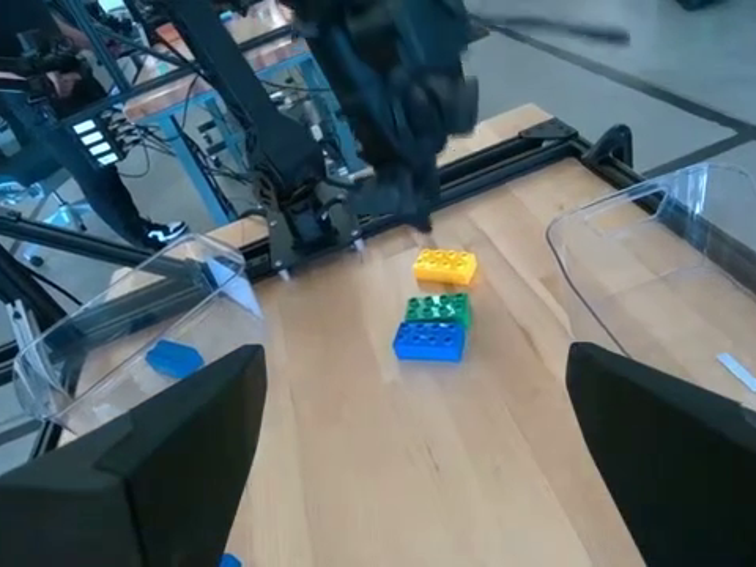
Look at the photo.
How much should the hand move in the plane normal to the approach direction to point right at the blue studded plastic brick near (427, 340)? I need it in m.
right 0.037 m / down 0.172 m

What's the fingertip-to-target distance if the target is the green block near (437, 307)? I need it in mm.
about 414 mm

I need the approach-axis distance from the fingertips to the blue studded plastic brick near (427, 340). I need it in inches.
about 13.6 in

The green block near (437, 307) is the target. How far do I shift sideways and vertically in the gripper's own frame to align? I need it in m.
right 0.049 m / down 0.154 m

